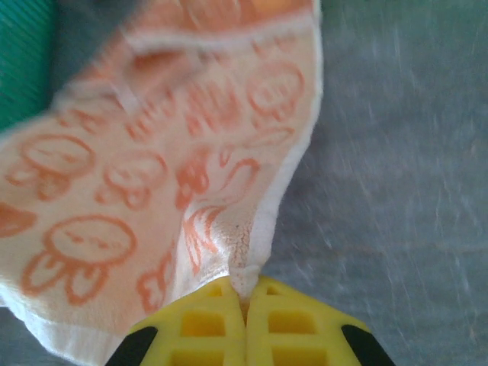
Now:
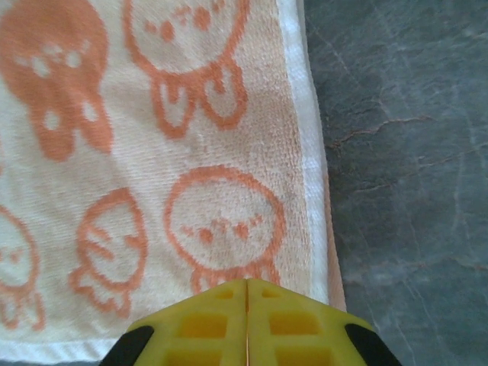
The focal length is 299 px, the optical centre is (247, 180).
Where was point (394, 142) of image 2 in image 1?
[408, 181]
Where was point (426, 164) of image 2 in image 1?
[423, 193]
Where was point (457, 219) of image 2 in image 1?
[436, 223]
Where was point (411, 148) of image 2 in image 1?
[416, 184]
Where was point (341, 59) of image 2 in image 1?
[387, 140]
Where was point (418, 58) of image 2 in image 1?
[422, 146]
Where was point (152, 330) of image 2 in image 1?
on the gripper
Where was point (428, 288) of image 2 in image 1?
[420, 260]
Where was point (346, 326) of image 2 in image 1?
on the gripper
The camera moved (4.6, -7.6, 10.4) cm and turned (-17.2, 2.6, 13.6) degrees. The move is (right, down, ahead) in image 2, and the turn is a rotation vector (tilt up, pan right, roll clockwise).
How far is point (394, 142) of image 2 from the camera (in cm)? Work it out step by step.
In image 1: (408, 181)
Lens distortion: small
Corrected for the turn = (408, 181) rotated by (17.2, -2.6, -13.6) degrees = (385, 52)
Shift in y = 52 - 142 = -90 px
Pixels from centre = 52 - 180 = -128 px
Depth = (focal length · move down - pixels from centre · move ahead) / shift = (299 · (-7.6) - (-128) · 10.4) / (-90) = (-2272.4 - (-1331.2)) / (-90) = -941.2 / (-90) = 10.5 cm
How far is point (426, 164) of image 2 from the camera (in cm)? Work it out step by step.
In image 1: (423, 193)
Lens distortion: small
Corrected for the turn = (423, 193) rotated by (17.2, -2.6, -13.6) degrees = (401, 61)
Shift in y = 61 - 164 = -103 px
Pixels from centre = 61 - 180 = -119 px
Depth = (focal length · move down - pixels from centre · move ahead) / shift = (299 · (-7.6) - (-119) · 10.4) / (-103) = (-2272.4 - (-1237.6)) / (-103) = -1034.8 / (-103) = 10.0 cm
